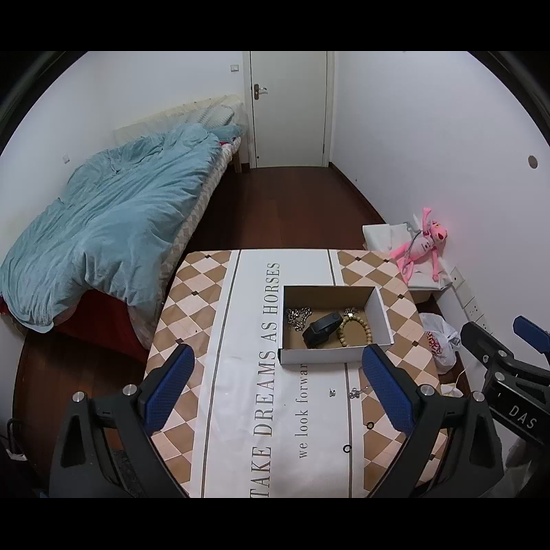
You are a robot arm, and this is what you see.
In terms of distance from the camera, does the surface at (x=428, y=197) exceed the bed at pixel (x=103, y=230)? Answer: Yes.
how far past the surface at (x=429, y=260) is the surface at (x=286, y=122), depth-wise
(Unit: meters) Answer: Approximately 0.972 meters.
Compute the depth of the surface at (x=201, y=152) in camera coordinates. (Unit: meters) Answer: Approximately 0.887 meters.
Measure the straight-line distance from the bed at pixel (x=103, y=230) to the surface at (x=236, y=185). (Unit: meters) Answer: Approximately 1.714 meters.
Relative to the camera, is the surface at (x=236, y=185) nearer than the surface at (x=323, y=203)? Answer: No.
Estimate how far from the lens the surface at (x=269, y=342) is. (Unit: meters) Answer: Approximately 0.374 meters.
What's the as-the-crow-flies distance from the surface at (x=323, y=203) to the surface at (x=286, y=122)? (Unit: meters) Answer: Approximately 1.132 meters.
